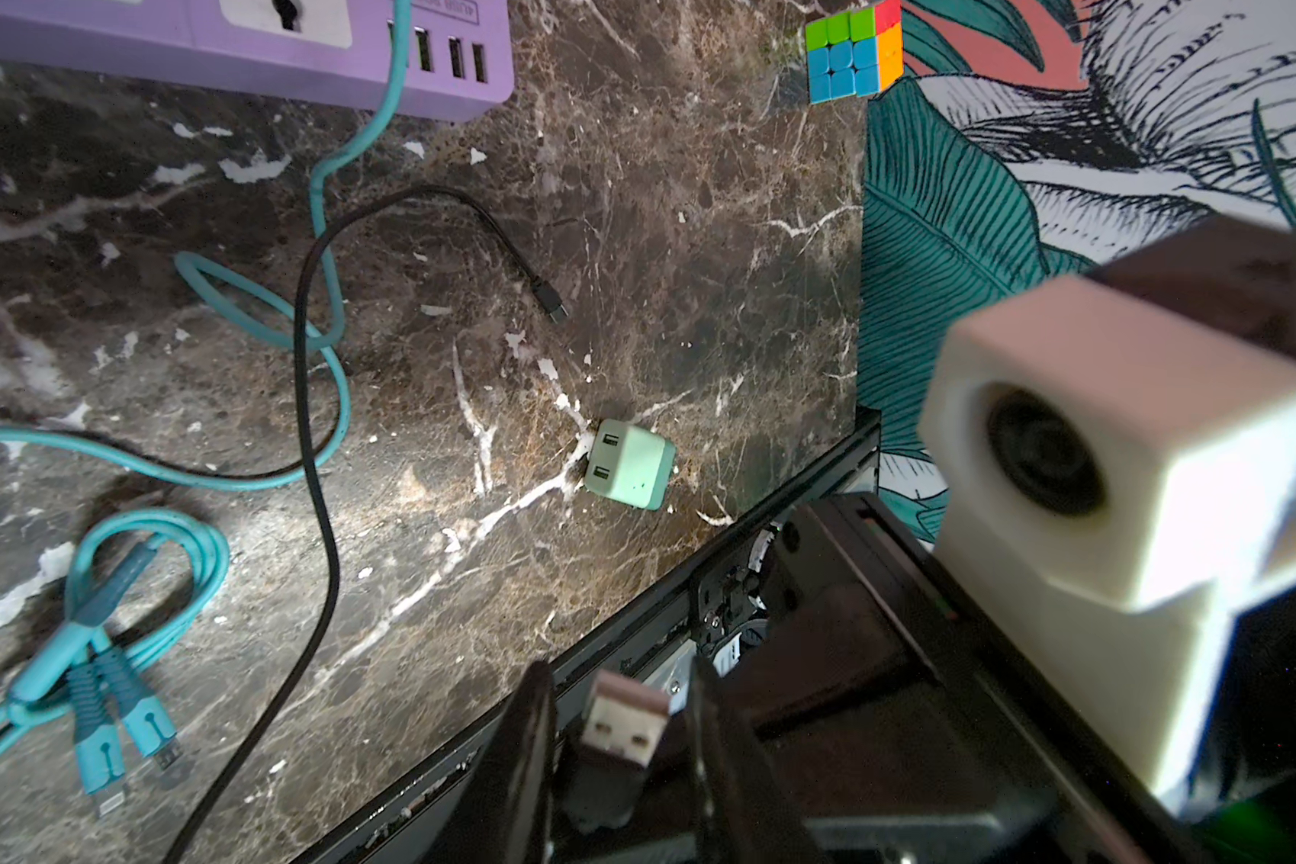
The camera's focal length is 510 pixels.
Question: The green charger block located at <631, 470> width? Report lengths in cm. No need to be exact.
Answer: 5 centimetres, roughly.

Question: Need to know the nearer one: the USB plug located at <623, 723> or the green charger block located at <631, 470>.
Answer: It's the USB plug.

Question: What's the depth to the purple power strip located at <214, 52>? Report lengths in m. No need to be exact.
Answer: 0.14 metres from the camera.

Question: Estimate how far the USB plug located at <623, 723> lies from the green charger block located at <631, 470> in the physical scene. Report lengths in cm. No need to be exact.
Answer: Close to 20 centimetres.

